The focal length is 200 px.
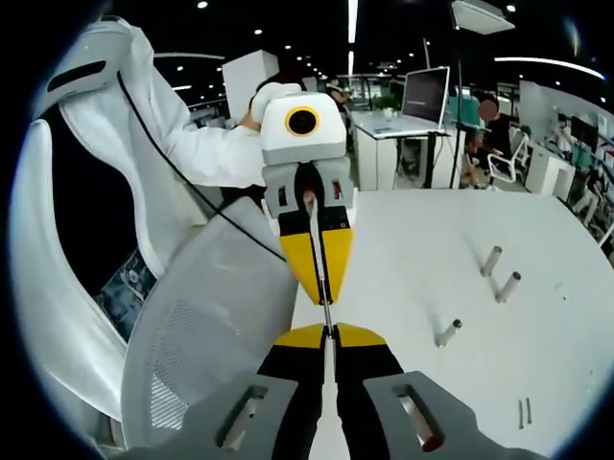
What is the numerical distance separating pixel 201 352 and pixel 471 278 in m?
0.448

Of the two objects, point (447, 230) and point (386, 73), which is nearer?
point (447, 230)

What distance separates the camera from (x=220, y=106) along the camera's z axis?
3.652m

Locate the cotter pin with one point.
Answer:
[327, 316]

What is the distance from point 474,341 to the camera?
8.01 inches

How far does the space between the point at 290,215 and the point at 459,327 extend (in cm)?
22.6

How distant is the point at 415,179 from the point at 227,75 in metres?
4.048

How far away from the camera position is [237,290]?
0.274m

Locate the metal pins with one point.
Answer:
(529, 415)

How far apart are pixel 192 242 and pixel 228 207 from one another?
0.085 metres

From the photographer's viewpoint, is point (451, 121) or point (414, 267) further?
point (451, 121)

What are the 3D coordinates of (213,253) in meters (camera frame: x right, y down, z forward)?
(-0.148, 0.027, 0.254)

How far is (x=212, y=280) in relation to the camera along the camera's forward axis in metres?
0.245

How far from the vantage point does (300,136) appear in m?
0.156

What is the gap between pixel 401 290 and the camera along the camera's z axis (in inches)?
12.12

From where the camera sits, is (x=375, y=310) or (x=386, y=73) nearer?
(x=375, y=310)

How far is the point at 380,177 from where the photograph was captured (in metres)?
1.124

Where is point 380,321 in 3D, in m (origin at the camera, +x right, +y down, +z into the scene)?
(0.090, 0.130, 0.272)

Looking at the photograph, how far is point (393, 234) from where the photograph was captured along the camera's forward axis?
16.71 inches
